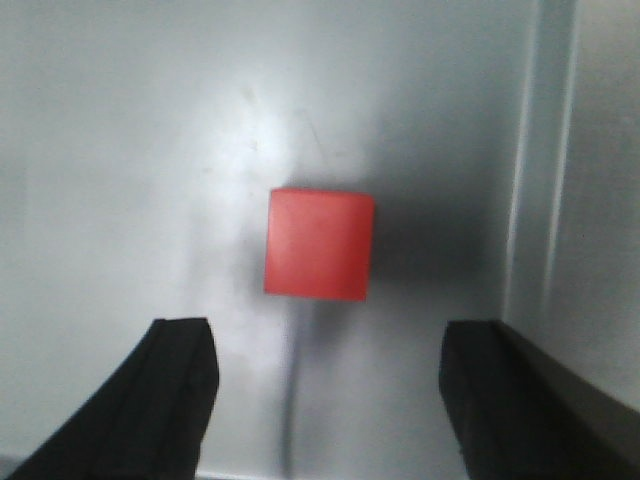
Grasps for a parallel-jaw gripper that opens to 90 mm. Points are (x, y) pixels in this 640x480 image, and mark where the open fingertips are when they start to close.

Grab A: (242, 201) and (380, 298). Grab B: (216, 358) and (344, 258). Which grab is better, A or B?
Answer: A

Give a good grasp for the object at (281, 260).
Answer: [[249, 230], [396, 239]]

